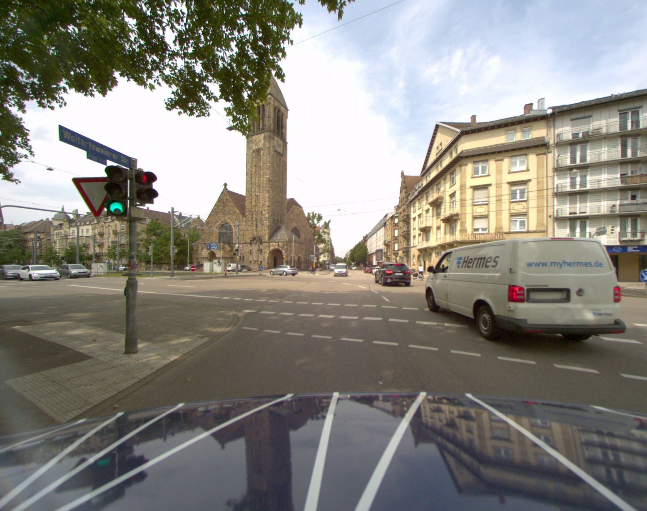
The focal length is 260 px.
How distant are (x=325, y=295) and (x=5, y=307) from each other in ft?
39.1

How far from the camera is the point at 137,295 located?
48.3 ft

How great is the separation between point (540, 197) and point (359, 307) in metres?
30.6

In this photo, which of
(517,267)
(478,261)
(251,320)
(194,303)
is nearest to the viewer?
(517,267)

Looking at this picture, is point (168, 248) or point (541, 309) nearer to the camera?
point (541, 309)

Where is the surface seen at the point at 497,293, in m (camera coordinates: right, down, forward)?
(3.07, 0.67, 4.37)

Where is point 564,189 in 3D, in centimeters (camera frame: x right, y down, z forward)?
(2671, -725, 2744)

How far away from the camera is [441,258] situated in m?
38.4

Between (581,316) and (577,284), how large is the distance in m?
0.47

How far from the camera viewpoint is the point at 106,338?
5.86 metres

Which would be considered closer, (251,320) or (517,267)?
(517,267)

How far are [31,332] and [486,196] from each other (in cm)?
3752

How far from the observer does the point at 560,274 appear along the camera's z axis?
3.67 meters

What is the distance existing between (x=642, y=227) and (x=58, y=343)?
4275 cm

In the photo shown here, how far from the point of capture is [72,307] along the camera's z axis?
991 cm

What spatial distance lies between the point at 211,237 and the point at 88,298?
195ft

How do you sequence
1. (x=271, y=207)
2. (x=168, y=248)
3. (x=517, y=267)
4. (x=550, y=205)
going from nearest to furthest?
(x=517, y=267) → (x=550, y=205) → (x=271, y=207) → (x=168, y=248)

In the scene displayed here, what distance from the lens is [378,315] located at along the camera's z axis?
8.57 m

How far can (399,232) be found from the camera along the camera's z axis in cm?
6496

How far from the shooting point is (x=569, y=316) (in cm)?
365

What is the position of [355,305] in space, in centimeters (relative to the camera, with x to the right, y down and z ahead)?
(139, 215, 1095)

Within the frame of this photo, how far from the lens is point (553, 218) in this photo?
27.6 m

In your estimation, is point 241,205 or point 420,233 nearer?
point 420,233
